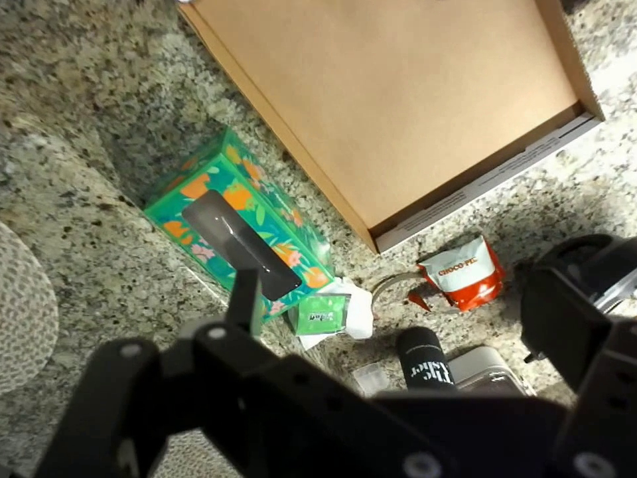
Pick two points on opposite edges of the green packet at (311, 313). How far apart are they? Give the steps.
Real size: about 8.8 cm
Opposite edges: (289, 315), (347, 312)
Size in pixels = sqrt((347 - 289)^2 + (315 - 312)^2) = 58 px
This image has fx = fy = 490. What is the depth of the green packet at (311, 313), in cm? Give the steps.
Distance from the camera = focal length * real size / size in pixels = 490 * 8.8 / 58 = 74.3 cm
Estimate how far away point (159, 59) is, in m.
0.566
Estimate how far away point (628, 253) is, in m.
0.650
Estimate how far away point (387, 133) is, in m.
0.623
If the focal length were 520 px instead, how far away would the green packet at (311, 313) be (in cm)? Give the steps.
Distance from the camera = focal length * real size / size in pixels = 520 * 8.8 / 58 = 78.9 cm
